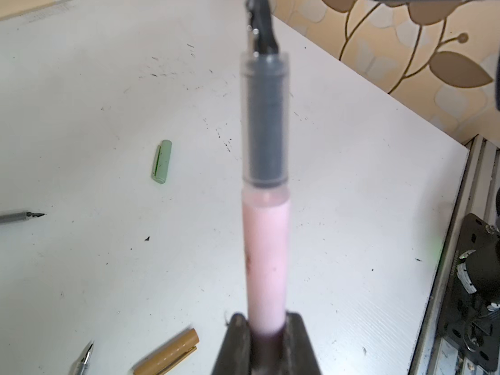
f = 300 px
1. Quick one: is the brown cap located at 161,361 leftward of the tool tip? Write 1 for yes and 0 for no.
1
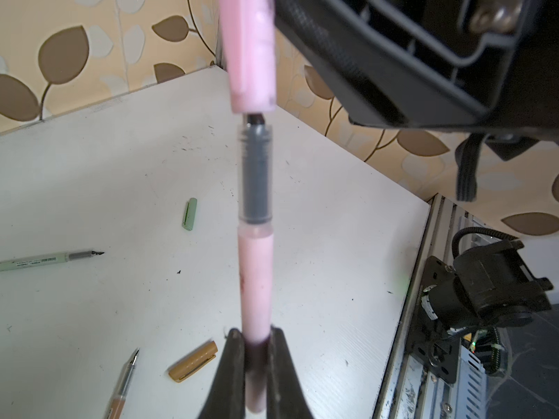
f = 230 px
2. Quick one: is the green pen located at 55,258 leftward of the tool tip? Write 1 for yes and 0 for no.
1
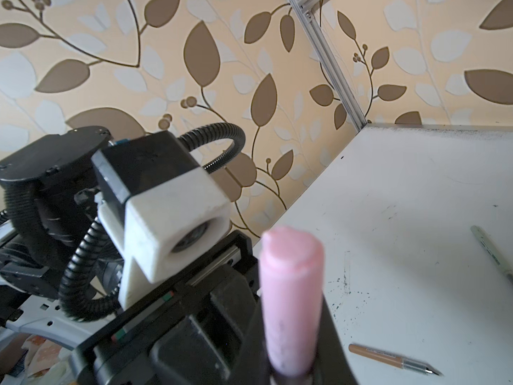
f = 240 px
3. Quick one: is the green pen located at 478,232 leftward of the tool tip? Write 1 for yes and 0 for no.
0
